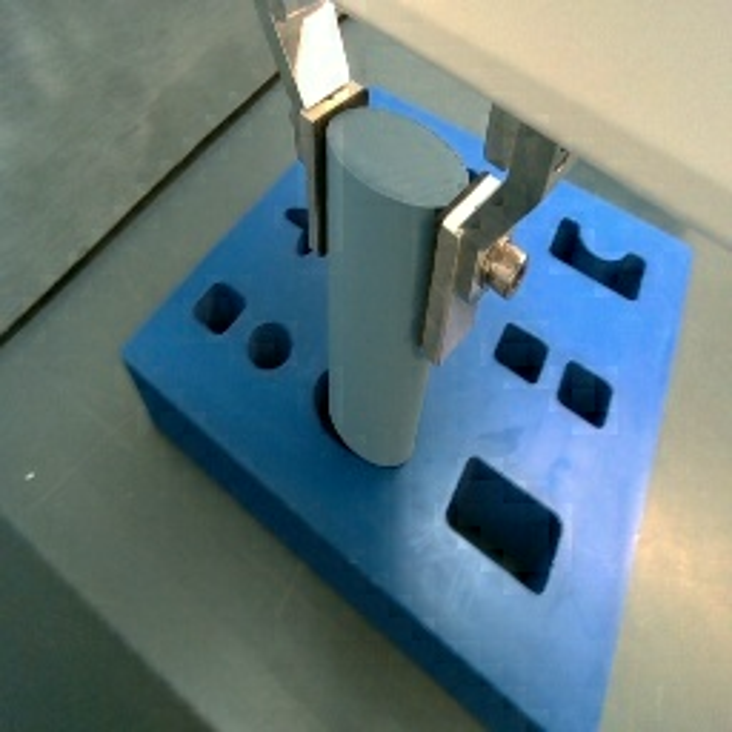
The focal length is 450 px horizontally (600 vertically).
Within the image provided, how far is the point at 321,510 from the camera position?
18.2cm

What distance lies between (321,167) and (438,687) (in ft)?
0.566

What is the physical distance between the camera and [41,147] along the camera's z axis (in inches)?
11.35

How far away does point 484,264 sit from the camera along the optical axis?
0.113 meters

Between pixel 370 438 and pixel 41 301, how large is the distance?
0.824ft

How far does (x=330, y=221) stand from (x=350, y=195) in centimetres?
1.7

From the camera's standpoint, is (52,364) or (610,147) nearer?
(610,147)

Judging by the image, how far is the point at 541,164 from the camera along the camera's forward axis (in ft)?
0.315

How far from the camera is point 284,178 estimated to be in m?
0.275

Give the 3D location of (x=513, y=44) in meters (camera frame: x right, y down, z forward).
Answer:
(0.025, -0.039, 0.071)

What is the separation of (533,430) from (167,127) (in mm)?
313

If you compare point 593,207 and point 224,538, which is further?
point 593,207

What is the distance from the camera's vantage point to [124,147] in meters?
0.323

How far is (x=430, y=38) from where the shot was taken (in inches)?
3.12

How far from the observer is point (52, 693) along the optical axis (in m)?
0.194

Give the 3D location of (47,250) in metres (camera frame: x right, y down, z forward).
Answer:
(-0.202, -0.058, 0.289)

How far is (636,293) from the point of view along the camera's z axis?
250 millimetres

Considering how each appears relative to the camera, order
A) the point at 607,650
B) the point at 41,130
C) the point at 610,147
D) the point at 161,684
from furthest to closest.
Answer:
the point at 41,130 → the point at 161,684 → the point at 607,650 → the point at 610,147

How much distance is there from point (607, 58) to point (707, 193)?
2.0 cm

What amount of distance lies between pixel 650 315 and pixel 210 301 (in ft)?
0.766

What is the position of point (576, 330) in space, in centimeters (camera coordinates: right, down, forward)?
(11.2, -1.5, 22.9)

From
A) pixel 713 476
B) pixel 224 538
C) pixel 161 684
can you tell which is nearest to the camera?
pixel 161 684

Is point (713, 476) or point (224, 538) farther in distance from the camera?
point (713, 476)
